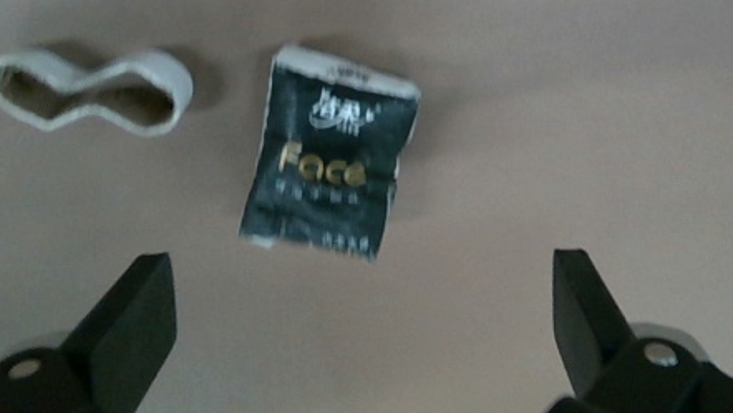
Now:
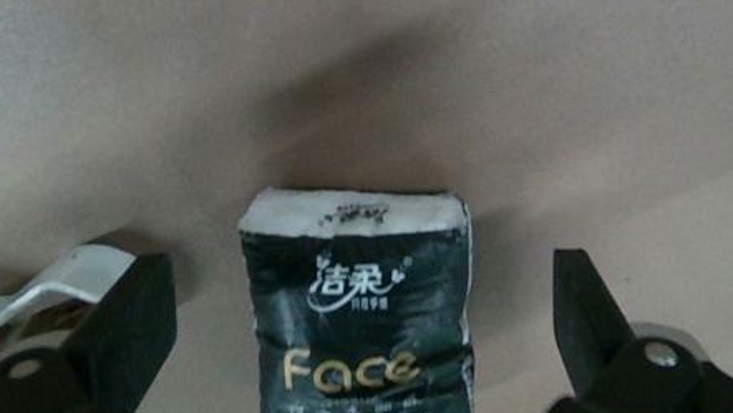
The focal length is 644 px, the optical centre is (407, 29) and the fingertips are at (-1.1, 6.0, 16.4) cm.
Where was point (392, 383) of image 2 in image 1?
[345, 184]
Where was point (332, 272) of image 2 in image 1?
[329, 102]
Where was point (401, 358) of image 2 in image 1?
[356, 169]
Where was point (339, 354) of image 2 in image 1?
[319, 154]
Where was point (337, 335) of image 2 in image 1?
[321, 144]
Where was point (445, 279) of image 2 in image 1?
[397, 128]
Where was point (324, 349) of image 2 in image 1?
[311, 149]
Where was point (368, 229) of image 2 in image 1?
[358, 84]
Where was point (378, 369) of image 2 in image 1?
[340, 172]
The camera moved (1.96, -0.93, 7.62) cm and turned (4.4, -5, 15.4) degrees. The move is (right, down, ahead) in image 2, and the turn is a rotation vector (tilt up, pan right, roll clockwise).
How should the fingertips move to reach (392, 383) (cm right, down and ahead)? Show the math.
In image 1: (345, 184)
Lens distortion: small
Without the rotation = (345, 184) rotated by (-4.4, 5, -15.4) degrees = (451, 240)
Disparity in y = 240 - 383 = -143 px
Pixels from centre = 240 - 29 = 211 px
Depth = (focal length · move down - pixels from centre · move ahead) / disparity = (644 · (-0.93) - 211 · 7.62) / (-143) = (-598.92 - 1607.82) / (-143) = -2206.74 / (-143) = 15.4 cm
Right of the camera = (x - centre x) · depth / focal length = (392 - 407) · 15.4 / 644 = -0.4 cm
Down from the camera = (y - centre y) · depth / focal length = (383 - 29) · 15.4 / 644 = 8.5 cm
From the fingertips = (right, down, depth) - fingertips = (-0.4, 8.5, 15.4) - (-1.1, 6.0, 16.4) = (0.7, 2.5, -1.0) cm
Is that point where the fingertips would close? no
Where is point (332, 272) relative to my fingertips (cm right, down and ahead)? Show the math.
In image 1: (329, 102)
Lens distortion: small
Without the rotation = (329, 102) rotated by (-4.4, 5, -15.4) degrees = (413, 162)
Disparity in y = 162 - 272 = -110 px
Pixels from centre = 162 - 29 = 133 px
Depth = (focal length · move down - pixels from centre · move ahead) / disparity = (644 · (-0.93) - 133 · 7.62) / (-110) = (-598.92 - 1013.46) / (-110) = -1612.38 / (-110) = 14.7 cm
Right of the camera = (x - centre x) · depth / focal length = (332 - 407) · 14.7 / 644 = -1.7 cm
Down from the camera = (y - centre y) · depth / focal length = (272 - 29) · 14.7 / 644 = 5.5 cm
From the fingertips = (right, down, depth) - fingertips = (-1.7, 5.5, 14.7) - (-1.1, 6.0, 16.4) = (-0.6, -0.5, -1.7) cm
Is that point where the fingertips would close? yes
